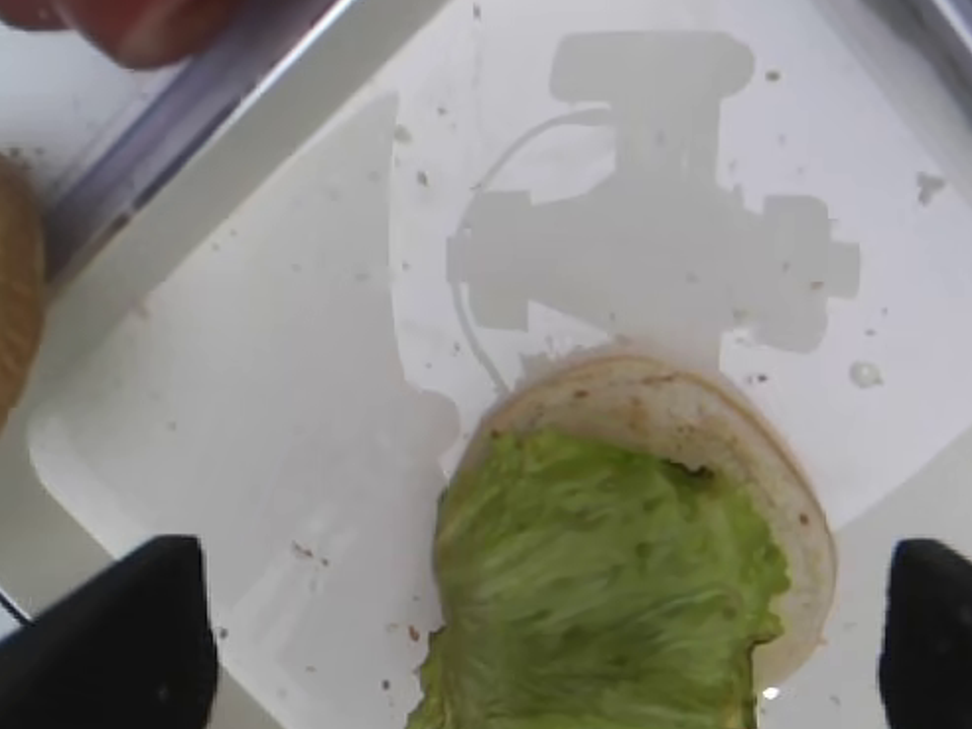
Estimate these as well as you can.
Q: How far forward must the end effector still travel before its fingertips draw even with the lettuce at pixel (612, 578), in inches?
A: 2.5
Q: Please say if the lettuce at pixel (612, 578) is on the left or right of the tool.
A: right
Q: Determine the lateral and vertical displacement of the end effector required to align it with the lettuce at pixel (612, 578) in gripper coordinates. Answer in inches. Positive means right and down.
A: (0.5, 1.6)
